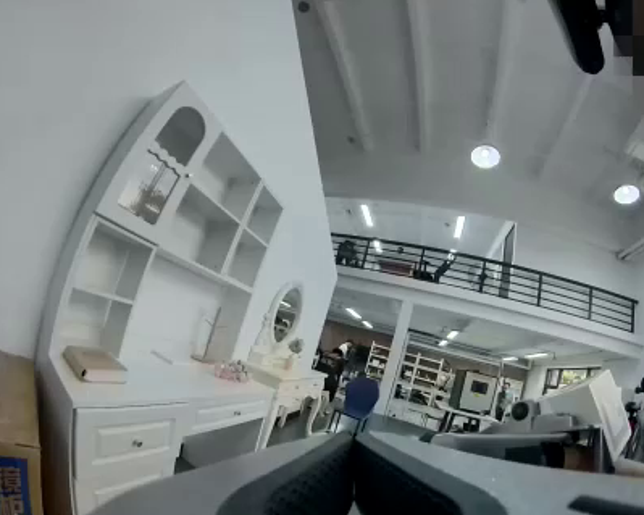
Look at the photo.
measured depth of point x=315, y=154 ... 2.46 m
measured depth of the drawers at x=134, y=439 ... 0.51 m
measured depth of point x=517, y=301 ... 3.70 m
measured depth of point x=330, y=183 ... 6.12 m
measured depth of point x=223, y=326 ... 1.46 m
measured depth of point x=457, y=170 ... 4.94 m
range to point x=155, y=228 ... 0.93 m
